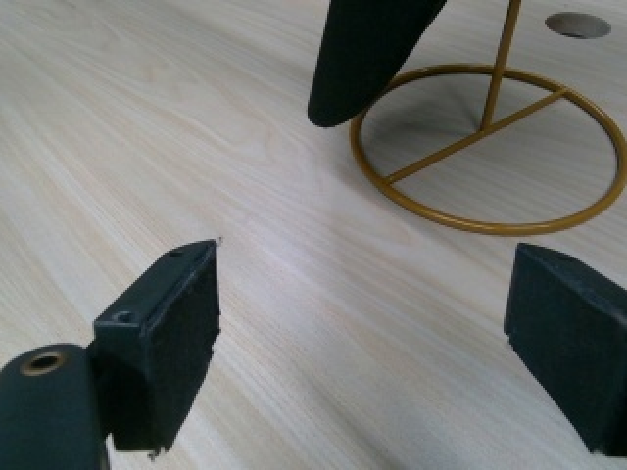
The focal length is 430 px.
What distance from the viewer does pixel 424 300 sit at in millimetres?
187

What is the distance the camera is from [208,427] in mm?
158

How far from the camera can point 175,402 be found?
0.241 ft

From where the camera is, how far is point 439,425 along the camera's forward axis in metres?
0.153

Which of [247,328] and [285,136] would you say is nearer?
[247,328]

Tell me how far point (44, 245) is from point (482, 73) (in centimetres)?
30.1

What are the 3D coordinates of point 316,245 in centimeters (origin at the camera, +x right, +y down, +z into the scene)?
(0.2, 0.5, 21.1)

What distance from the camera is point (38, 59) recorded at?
362 millimetres

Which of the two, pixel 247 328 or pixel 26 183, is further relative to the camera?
pixel 26 183

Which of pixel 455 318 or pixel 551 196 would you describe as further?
pixel 551 196

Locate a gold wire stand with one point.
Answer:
(492,147)

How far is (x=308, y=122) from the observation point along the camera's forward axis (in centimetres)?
27.9

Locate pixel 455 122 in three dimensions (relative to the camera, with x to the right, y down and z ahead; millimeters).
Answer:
(91, -72, 270)

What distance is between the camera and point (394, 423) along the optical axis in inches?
6.10

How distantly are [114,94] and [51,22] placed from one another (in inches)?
6.80

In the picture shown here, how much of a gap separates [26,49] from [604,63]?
0.472 metres

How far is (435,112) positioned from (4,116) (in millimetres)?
302

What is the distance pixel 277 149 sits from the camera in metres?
0.262
